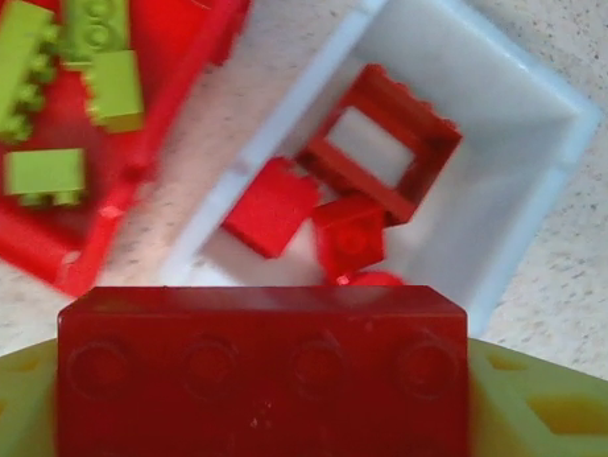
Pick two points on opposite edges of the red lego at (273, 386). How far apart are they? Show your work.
True size: about 5.8 cm
Edges: (57, 386), (467, 386)
Size in the image = 467 - 57 = 410 px
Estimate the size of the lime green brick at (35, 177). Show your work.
True size: about 3.4 cm
Edges: (5, 177), (85, 177)
Size in the image = 85 - 5 = 80 px
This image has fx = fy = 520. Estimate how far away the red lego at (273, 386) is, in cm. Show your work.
Depth = focal length * true size / size in the image = 520 * 5.8 / 410 = 7.4 cm
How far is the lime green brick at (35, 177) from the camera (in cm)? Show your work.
Depth = focal length * true size / size in the image = 520 * 3.4 / 80 = 22.1 cm
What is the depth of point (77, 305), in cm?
7.6
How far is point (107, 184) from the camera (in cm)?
26.5
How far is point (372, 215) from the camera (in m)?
0.254
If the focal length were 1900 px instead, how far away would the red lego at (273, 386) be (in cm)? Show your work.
Depth = focal length * true size / size in the image = 1900 * 5.8 / 410 = 26.9 cm
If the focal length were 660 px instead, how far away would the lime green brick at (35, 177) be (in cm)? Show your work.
Depth = focal length * true size / size in the image = 660 * 3.4 / 80 = 28.1 cm
